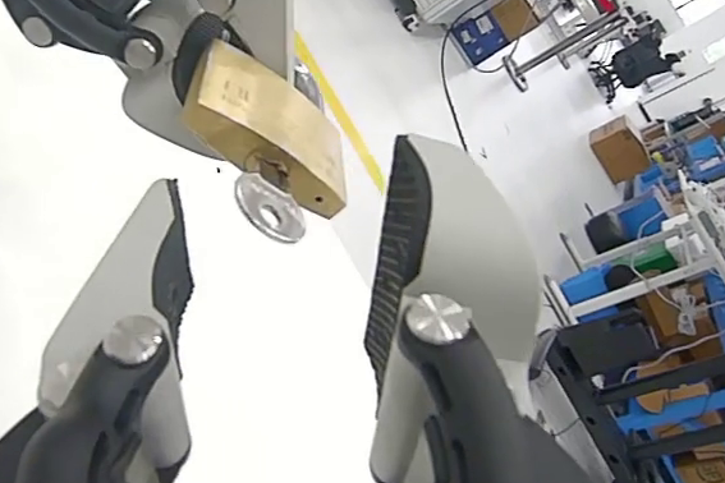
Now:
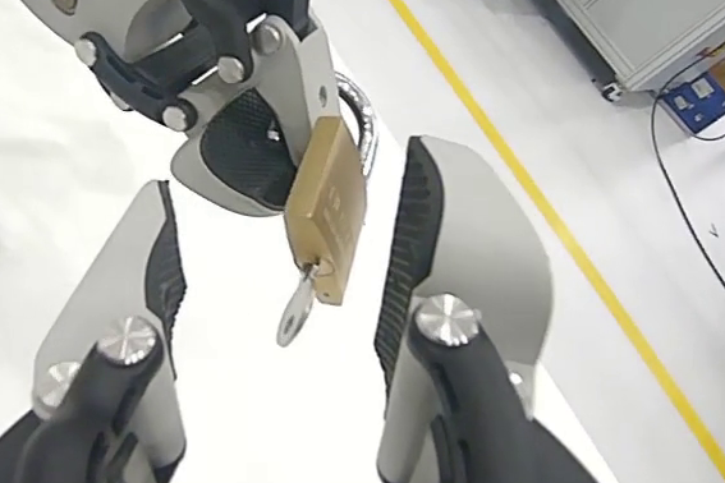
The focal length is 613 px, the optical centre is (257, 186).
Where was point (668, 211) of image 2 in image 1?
[448, 134]
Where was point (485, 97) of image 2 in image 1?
[301, 20]
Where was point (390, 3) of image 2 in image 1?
out of view
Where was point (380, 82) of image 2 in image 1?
out of view
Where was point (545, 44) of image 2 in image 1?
out of view
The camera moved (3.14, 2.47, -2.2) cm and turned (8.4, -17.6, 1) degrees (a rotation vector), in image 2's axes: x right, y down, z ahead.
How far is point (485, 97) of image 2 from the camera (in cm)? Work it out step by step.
In image 1: (301, 20)
Lens distortion: small
Without the rotation = (301, 20) rotated by (-8.4, 17.6, -1) degrees = (495, 103)
Shift in x = 495 - 485 = 10 px
Pixels from centre = 495 - 257 = 238 px
Depth = (focal length · move right - pixels from centre · move ahead) / shift = (613 · 3.14 - 238 · (-2.2)) / 10 = (1924.82 - (-523.6)) / 10 = 2448.42 / 10 = 244.8 cm
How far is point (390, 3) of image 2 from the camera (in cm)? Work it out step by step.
In image 1: out of view, so can't triangulate
Depth ≈ 243.5 cm
